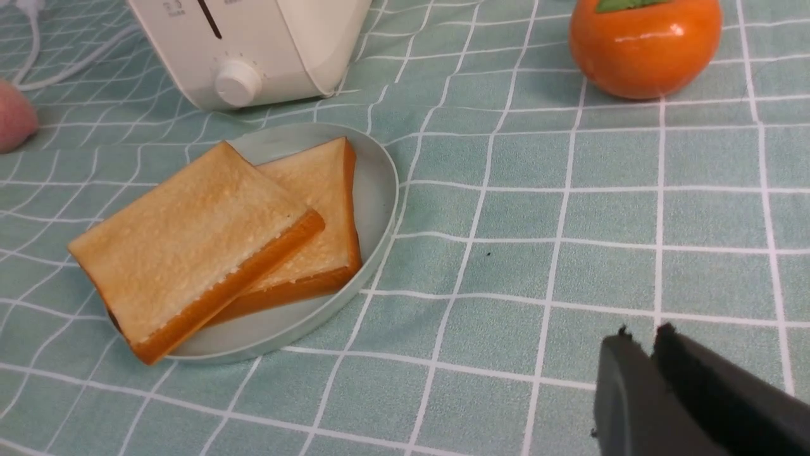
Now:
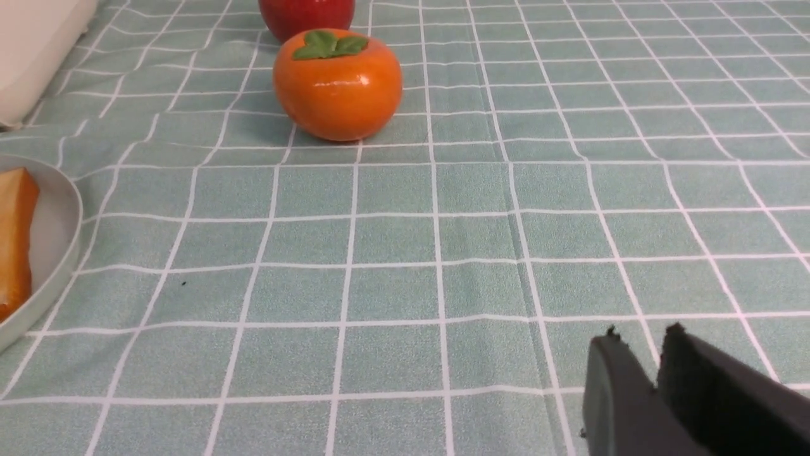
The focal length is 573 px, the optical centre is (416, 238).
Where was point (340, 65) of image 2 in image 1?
[652, 15]
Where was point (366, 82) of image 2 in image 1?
[680, 33]
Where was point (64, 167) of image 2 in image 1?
[373, 134]
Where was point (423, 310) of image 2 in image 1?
[754, 307]
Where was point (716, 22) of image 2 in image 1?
out of view
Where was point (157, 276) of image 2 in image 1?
[463, 244]
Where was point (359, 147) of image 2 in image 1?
[661, 105]
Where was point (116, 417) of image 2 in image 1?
[441, 381]
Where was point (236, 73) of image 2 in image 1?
[519, 25]
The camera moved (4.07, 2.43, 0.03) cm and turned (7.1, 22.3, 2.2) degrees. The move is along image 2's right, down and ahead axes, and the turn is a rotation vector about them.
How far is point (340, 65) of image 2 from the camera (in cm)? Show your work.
Match in image 1: (652, 15)
Lens distortion: small
Without the rotation = (652, 15) rotated by (-7.1, -22.3, -2.2) degrees = (406, 103)
Shift in x = 406 - 340 = 66 px
Pixels from centre = 406 - 416 = -10 px
Depth = (focal length * move right - pixels from centre * move ahead) / shift = (573 * 4.07 - (-10) * 0.03) / 66 = (2332.11 - (-0.3)) / 66 = 2332.41 / 66 = 35.3 cm
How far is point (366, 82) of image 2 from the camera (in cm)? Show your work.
Match in image 1: (680, 33)
Lens distortion: small
Without the rotation = (680, 33) rotated by (-7.1, -22.3, -2.2) degrees = (430, 120)
Shift in x = 430 - 366 = 64 px
Pixels from centre = 430 - 416 = 14 px
Depth = (focal length * move right - pixels from centre * move ahead) / shift = (573 * 4.07 - 14 * 0.03) / 64 = (2332.11 - 0.42) / 64 = 2331.69 / 64 = 36.4 cm
